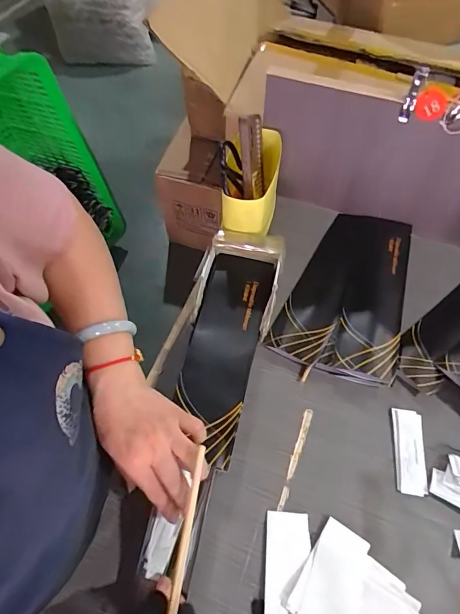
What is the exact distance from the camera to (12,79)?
1032 millimetres

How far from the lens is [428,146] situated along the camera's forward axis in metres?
0.518

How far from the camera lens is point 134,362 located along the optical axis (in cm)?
39.7

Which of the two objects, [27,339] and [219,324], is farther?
[219,324]

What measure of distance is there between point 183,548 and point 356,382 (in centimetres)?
27.8

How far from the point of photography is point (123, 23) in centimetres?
197.8

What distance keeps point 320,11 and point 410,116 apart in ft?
2.640

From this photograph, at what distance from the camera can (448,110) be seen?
1.532 feet

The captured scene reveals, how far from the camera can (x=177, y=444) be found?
1.210ft

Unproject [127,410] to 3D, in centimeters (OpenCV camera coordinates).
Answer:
(-9.7, 9.8, 37.0)

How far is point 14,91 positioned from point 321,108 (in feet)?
3.091

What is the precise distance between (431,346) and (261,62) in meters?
0.588

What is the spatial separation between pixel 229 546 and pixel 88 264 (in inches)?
12.99

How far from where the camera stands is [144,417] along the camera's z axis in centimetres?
37.2

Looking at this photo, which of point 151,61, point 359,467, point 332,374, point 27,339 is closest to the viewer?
point 27,339

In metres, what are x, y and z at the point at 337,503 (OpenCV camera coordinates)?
(0.119, 0.218, 0.433)

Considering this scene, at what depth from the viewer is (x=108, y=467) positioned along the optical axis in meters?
0.415

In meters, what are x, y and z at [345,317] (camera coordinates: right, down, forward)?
(0.157, 0.015, 0.531)

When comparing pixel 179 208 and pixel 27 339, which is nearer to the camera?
pixel 27 339

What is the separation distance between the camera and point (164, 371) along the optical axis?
19.87 inches

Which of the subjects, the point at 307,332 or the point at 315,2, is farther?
the point at 315,2

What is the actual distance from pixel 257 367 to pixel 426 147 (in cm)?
36.9

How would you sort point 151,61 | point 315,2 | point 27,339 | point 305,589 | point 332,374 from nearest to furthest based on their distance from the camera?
1. point 27,339
2. point 305,589
3. point 332,374
4. point 315,2
5. point 151,61
